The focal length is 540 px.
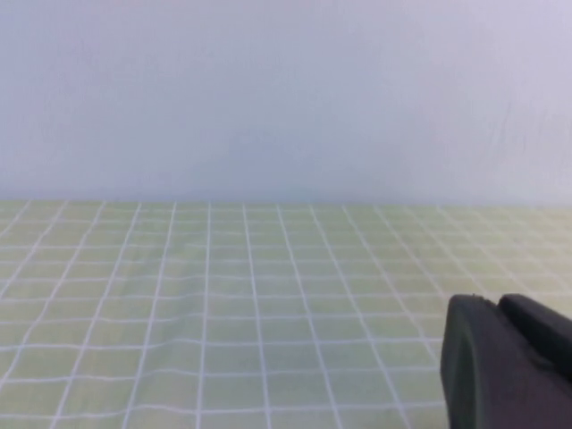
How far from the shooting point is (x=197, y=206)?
30.56 inches

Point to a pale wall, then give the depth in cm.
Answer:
(286, 88), 72.8 cm

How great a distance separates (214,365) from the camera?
0.437 metres

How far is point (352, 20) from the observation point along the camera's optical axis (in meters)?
0.695

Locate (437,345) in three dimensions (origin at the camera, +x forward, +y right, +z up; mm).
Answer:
(475, 136, -108)

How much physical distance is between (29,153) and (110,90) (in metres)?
0.147

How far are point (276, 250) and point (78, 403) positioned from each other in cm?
30.5

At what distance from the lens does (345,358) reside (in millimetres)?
453

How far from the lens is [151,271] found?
0.585 meters

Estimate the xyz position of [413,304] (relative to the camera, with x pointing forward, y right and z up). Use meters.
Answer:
(0.540, 0.131, -0.082)

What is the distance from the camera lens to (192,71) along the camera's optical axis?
0.708 metres

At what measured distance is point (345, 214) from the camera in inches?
30.28

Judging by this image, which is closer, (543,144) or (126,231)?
(126,231)

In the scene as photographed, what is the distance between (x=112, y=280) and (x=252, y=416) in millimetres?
250

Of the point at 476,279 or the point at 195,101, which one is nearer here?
the point at 476,279

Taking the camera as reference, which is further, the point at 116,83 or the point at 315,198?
the point at 315,198

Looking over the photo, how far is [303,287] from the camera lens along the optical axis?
22.19 inches

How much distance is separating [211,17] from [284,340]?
16.80 inches
